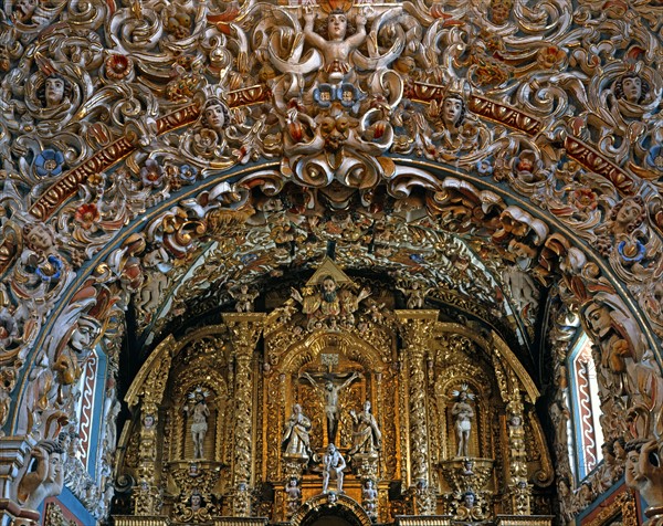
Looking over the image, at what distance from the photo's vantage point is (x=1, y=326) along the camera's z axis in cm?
889

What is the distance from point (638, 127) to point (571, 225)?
45.9 inches

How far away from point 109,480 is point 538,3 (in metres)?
7.91

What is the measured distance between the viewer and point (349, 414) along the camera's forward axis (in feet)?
45.4

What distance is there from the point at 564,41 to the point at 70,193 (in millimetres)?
5253

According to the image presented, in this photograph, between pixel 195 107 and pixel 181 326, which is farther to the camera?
pixel 181 326

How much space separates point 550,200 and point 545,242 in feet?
1.38

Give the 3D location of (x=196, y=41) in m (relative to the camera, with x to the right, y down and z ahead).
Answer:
(-1.41, -2.30, 10.09)

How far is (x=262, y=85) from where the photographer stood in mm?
10086

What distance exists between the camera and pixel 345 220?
11.6 meters

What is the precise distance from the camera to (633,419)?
883 centimetres

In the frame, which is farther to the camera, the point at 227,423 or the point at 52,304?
the point at 227,423

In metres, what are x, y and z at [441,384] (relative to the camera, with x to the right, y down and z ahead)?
(1.58, 1.74, 13.99)

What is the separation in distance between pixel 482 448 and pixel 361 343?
2267 millimetres

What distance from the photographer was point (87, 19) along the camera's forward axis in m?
10.0

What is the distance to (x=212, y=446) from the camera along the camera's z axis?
1366 cm

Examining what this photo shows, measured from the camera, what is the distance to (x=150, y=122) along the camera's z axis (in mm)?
9836

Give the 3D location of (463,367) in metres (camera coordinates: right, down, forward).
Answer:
(1.92, 1.52, 14.14)

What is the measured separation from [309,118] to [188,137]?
125 cm

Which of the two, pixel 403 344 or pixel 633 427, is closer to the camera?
pixel 633 427

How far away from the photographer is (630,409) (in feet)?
28.9
